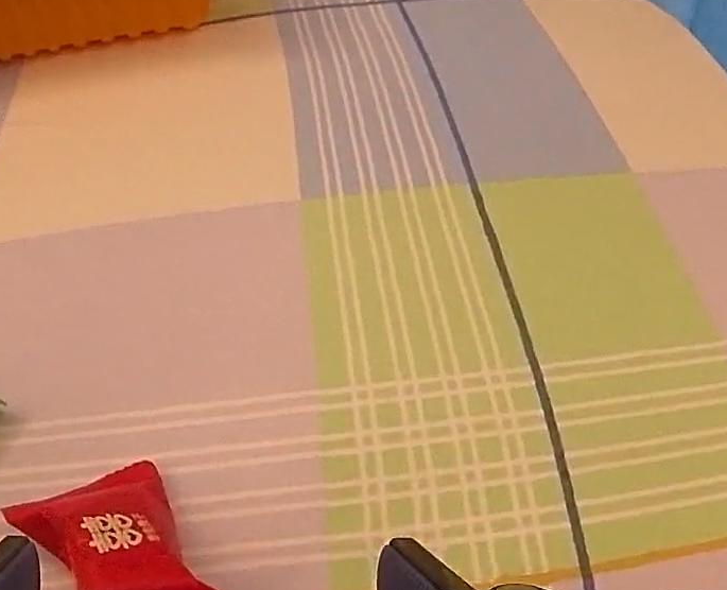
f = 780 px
farthest of the surface at column 130, row 586 and the surface at column 196, row 209	surface at column 196, row 209
the surface at column 46, row 176 distance from lens (cm)	34.0
the surface at column 408, row 157 depth value (cm)	34.5
viewer distance to the surface at column 59, row 161 (cm)	34.7
depth of the surface at column 210, row 256 (cm)	30.1
